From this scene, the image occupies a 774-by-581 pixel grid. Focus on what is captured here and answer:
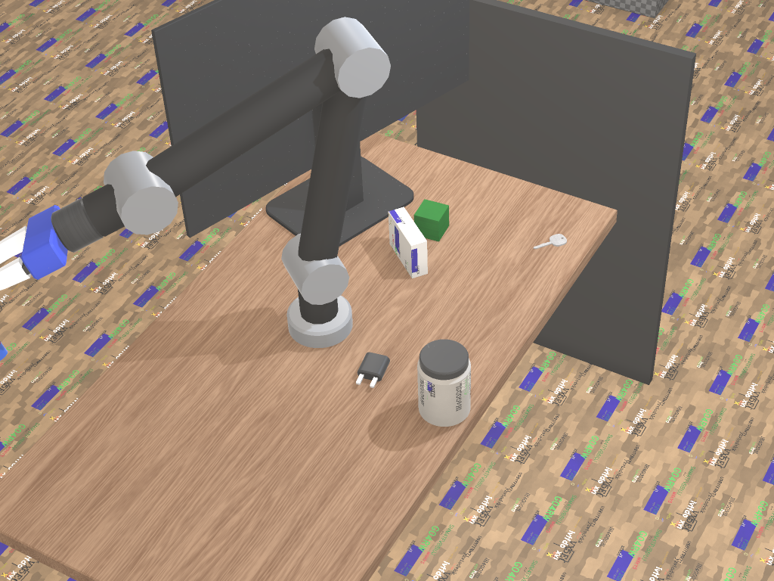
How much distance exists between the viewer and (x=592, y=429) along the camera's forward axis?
2.977 m

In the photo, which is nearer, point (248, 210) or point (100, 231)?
point (100, 231)

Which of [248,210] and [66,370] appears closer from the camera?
[66,370]

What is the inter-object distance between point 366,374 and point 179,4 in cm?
242.7

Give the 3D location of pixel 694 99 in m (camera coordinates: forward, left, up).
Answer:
(3.820, -0.830, 0.515)

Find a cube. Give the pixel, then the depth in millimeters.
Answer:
(432, 219), 2342 millimeters

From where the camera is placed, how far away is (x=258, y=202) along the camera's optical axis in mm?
3566

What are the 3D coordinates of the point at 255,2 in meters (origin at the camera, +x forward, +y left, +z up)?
(2.072, 0.192, 0.421)

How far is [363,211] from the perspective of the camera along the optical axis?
2.418 meters

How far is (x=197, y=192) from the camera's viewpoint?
7.178ft

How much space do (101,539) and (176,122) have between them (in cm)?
61.2

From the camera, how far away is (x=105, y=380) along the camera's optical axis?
2.162 meters

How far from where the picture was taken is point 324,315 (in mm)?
2175

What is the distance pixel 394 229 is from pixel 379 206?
0.123 meters

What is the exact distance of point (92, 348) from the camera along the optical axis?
3206 millimetres

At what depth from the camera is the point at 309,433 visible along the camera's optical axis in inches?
81.41

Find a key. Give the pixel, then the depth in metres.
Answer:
(554, 240), 2.356 metres

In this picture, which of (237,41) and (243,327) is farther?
(243,327)

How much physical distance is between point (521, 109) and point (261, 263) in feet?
2.300
